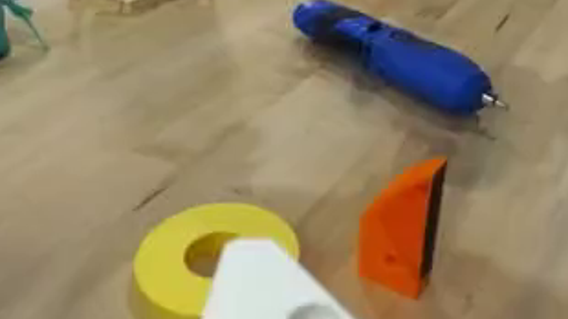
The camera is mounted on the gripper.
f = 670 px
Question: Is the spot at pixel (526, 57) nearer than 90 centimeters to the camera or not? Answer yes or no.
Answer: yes

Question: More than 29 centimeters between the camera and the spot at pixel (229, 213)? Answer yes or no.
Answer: yes

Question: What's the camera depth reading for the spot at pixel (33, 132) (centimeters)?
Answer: about 51.8 centimeters

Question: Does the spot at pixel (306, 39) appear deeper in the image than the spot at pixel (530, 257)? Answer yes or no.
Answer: yes

